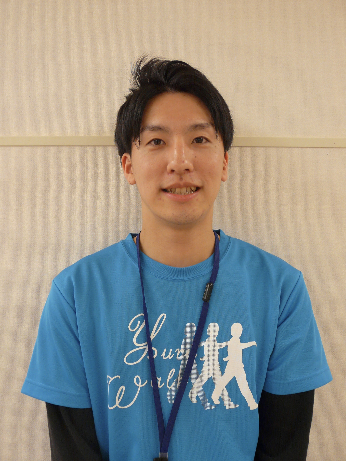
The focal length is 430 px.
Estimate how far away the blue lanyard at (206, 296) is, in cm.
74.0
